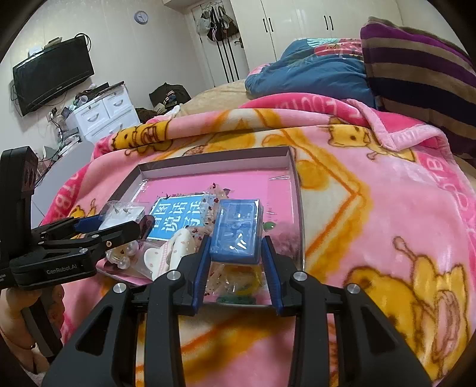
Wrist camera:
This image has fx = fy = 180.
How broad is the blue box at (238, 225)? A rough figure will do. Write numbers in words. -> Three centimetres.
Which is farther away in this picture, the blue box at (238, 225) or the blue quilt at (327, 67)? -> The blue quilt.
